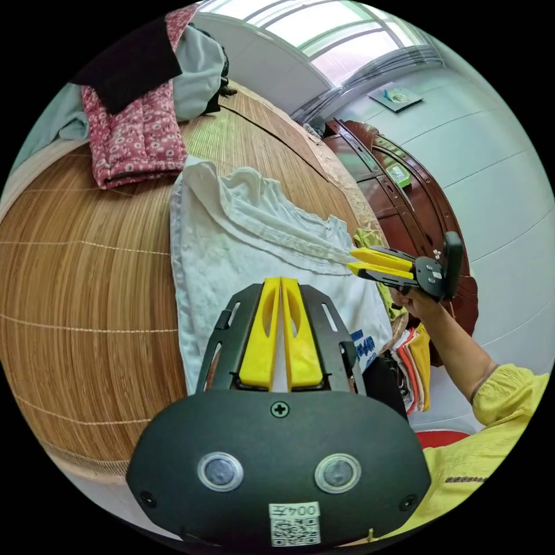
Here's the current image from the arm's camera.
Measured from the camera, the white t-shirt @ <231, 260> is 19.6 centimeters away.
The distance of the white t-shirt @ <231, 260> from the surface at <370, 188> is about 139.4 centimeters.
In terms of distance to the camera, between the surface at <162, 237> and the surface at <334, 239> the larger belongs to the surface at <334, 239>.
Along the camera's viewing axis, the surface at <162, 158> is 14.5 centimeters out.
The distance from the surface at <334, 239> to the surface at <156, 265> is 48.3 centimeters.
